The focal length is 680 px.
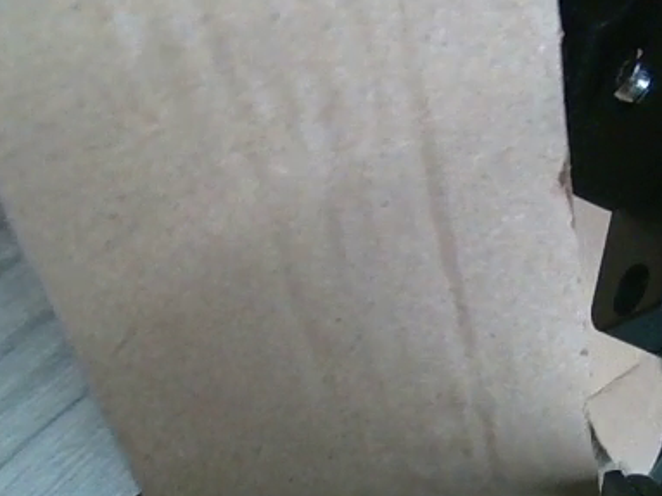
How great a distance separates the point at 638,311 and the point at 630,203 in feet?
0.066

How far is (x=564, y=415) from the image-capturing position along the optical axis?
0.077 meters

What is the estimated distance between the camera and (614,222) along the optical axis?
4.15 inches

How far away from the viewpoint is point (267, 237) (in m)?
0.061

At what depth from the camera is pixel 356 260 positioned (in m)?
0.064

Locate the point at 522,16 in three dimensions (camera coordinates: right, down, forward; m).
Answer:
(0.017, -0.021, 0.061)

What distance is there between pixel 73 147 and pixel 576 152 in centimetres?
7.2

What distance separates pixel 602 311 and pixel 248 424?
0.191 ft

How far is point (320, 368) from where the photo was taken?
6.7 cm

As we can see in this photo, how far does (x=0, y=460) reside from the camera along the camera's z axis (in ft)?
0.578

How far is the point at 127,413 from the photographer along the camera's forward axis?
0.210 ft

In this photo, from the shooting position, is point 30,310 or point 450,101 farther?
point 30,310

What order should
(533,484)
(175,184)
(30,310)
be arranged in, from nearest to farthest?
(175,184) < (533,484) < (30,310)

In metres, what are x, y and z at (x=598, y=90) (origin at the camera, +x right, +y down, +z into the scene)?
(0.038, -0.023, 0.094)

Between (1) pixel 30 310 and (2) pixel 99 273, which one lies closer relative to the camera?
(2) pixel 99 273

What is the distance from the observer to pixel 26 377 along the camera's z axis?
0.178 meters

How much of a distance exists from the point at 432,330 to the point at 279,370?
16 millimetres

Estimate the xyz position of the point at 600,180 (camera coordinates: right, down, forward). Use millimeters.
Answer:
(41, -10, 100)

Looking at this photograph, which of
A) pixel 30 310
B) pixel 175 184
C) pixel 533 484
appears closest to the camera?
pixel 175 184

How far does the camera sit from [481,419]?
7.4 centimetres

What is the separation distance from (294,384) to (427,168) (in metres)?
0.025

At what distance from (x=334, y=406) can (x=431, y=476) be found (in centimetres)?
1.5
